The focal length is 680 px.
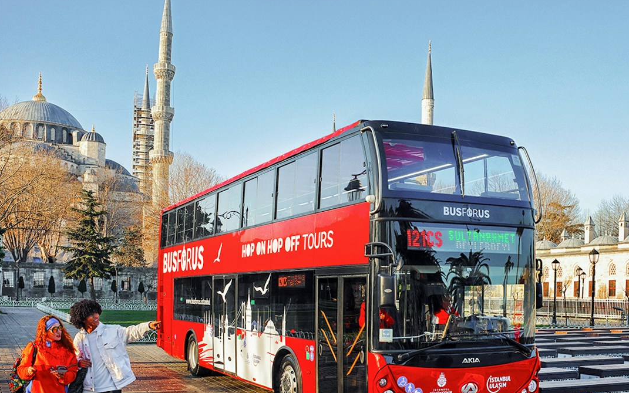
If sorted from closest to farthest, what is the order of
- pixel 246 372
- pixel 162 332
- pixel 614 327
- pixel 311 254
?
1. pixel 311 254
2. pixel 246 372
3. pixel 162 332
4. pixel 614 327

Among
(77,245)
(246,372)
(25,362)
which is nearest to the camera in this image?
(25,362)

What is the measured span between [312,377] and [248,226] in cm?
320

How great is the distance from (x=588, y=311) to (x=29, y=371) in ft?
140

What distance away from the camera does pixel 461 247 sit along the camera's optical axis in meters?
7.68

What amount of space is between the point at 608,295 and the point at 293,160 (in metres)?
53.4

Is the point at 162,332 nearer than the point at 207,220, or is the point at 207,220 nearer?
the point at 207,220

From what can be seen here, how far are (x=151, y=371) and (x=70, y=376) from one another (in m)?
9.11

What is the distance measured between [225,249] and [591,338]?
13.1 metres

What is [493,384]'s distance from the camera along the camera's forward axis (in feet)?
25.4

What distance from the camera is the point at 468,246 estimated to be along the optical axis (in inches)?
304

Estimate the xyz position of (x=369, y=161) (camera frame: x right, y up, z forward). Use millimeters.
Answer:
(638, 412, 7886)

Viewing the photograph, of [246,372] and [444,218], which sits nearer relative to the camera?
[444,218]

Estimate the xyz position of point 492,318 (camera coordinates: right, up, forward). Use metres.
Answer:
(2.07, -1.42, 7.78)

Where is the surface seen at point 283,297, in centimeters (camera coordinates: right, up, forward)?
(-45, -149, 993)

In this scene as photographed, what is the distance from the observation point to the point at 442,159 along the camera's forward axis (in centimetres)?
808

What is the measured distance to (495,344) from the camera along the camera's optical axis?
779 cm

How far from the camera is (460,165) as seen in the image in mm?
8053

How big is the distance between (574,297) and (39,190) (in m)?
43.4

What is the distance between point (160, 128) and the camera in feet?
228

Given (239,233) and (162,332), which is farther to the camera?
(162,332)

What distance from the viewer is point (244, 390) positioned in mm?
12179

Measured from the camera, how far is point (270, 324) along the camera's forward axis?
1033 cm
